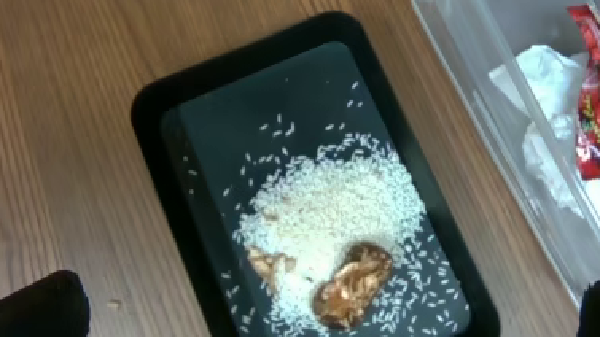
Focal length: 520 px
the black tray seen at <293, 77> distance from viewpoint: 17 in.
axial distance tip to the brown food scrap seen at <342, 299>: 8 in.
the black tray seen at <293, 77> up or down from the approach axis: Down.
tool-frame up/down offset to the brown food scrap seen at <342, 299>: Down by 8 in.
